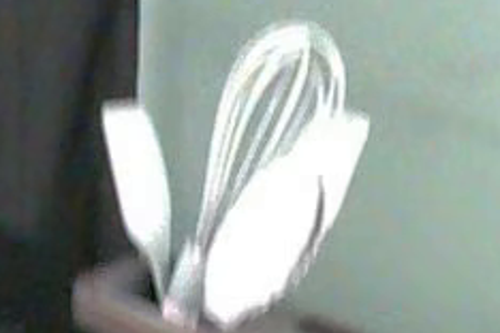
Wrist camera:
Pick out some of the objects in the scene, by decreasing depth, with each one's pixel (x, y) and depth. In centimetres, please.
1. white spatula: [133, 146], 36.2 cm
2. white spatula: [336, 144], 33.7 cm

